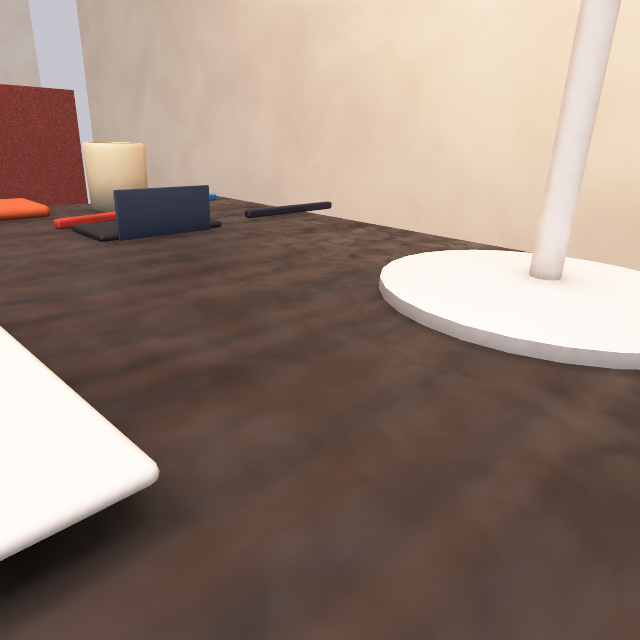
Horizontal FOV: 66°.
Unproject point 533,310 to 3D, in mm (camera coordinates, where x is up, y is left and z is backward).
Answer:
(6, -140, -322)

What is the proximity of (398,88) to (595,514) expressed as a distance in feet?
4.83

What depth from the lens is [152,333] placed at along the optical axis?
300 millimetres

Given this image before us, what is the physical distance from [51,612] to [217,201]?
0.80 m

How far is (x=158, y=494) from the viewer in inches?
6.62

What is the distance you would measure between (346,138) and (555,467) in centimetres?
155.3

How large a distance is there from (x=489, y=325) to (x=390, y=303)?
8.4cm

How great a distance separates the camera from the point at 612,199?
1125 millimetres

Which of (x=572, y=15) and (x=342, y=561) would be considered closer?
(x=342, y=561)

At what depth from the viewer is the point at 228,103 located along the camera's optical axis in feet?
6.43

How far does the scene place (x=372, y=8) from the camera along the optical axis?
142.7 cm

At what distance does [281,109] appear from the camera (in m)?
1.77

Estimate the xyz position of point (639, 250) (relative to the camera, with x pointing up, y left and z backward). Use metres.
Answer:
(0.158, -0.724, -1.112)

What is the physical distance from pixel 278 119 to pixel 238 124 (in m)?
0.24

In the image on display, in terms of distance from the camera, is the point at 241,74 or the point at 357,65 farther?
the point at 241,74

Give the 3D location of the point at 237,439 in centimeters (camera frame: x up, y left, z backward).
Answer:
(-4.9, 3.4, -20.0)

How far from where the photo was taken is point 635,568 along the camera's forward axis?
0.15 metres

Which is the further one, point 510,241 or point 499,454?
point 510,241

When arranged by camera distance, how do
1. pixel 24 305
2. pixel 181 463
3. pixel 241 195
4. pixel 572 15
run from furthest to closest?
pixel 241 195, pixel 572 15, pixel 24 305, pixel 181 463

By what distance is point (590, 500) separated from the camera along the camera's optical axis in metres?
0.17

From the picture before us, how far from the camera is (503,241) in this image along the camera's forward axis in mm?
1323

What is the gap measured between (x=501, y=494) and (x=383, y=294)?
0.734ft

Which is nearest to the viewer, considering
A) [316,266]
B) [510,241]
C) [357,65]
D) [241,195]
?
[316,266]
